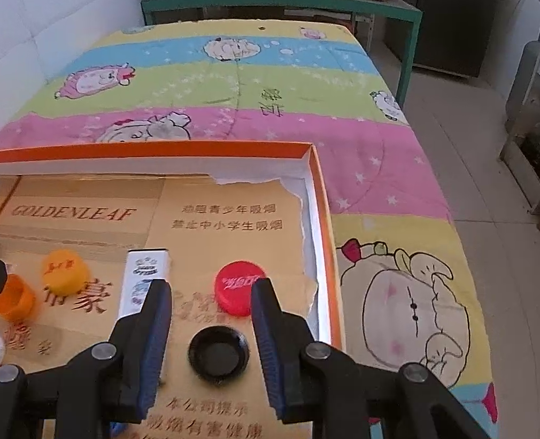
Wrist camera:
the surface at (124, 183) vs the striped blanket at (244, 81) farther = striped blanket at (244, 81)
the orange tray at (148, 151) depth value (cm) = 23.0
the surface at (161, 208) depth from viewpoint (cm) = 22.4
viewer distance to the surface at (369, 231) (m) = 0.225
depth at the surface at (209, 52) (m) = 0.434
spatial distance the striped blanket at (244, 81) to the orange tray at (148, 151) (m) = 0.189
